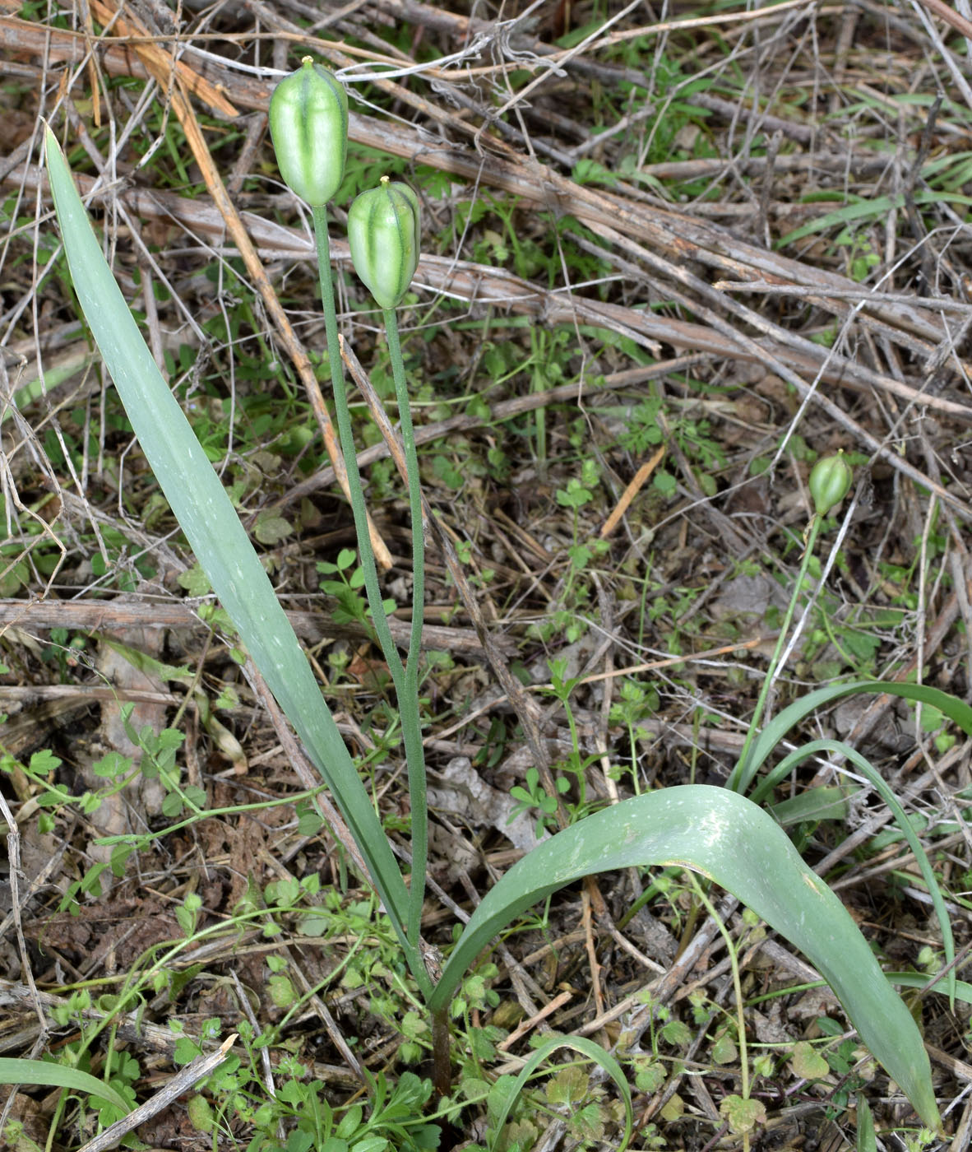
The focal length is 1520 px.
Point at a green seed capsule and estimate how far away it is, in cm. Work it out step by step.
Pixel: (310, 132)
Edges: (305, 57), (315, 207)
Apparent span = √((315 − 305)² + (207 − 57)²) = 150 px
Actual span ≈ 2.9 cm
Depth = focal length × actual span / apparent span = 1520 × 2.9 / 150 = 29.4 cm
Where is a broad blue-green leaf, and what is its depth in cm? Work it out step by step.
Pixel: (213, 531)
Edges: (46, 134), (403, 923)
Apparent span = √((403 − 46)² + (923 − 134)²) = 866 px
Actual span ≈ 18.3 cm
Depth = focal length × actual span / apparent span = 1520 × 18.3 / 866 = 32.1 cm
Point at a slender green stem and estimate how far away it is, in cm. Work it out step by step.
Pixel: (377, 610)
Edges: (319, 207), (428, 991)
Apparent span = √((428 − 319)² + (991 − 207)²) = 792 px
Actual span ≈ 17.5 cm
Depth = focal length × actual span / apparent span = 1520 × 17.5 / 792 = 33.6 cm
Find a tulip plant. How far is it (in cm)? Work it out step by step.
Pixel: (288, 671)
Edges: (54, 140), (933, 1123)
Apparent span = √((933 − 54)² + (1123 − 140)²) = 1319 px
Actual span ≈ 27.4 cm
Depth = focal length × actual span / apparent span = 1520 × 27.4 / 1319 = 31.6 cm
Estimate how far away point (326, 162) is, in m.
0.29
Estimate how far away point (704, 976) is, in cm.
39.9
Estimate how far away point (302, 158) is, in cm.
29.0
